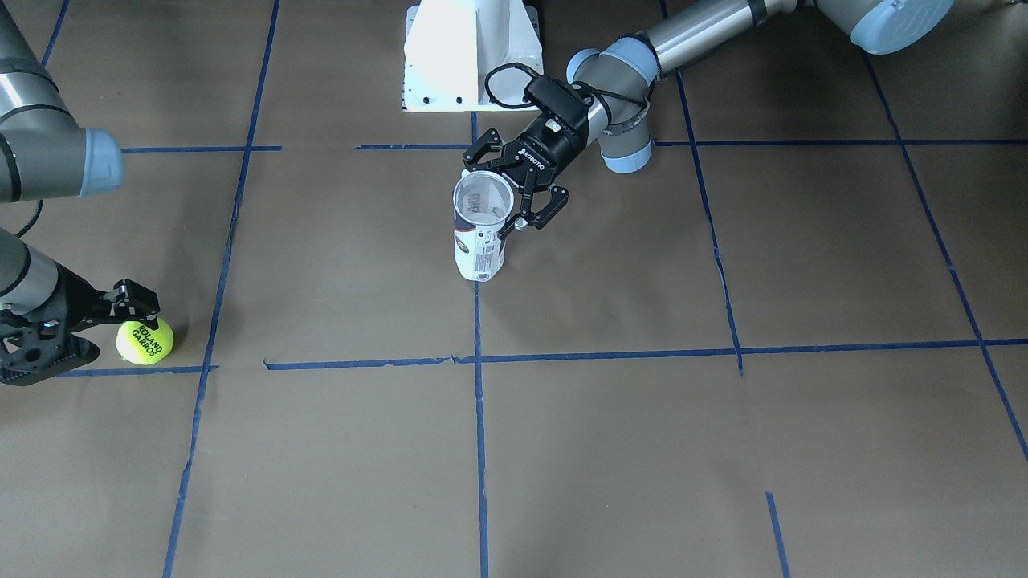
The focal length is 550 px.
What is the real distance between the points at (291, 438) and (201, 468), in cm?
12.2
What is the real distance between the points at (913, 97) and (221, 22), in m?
1.363
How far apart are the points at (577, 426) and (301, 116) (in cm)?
73.3
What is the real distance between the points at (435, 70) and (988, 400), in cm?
107.0
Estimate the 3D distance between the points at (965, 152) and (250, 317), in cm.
130.8
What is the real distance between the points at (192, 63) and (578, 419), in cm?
96.8
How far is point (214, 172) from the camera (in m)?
0.953
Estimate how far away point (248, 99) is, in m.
1.014
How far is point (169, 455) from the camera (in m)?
0.759
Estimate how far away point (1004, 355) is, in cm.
87.8
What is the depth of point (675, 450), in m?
0.792
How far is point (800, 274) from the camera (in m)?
0.919
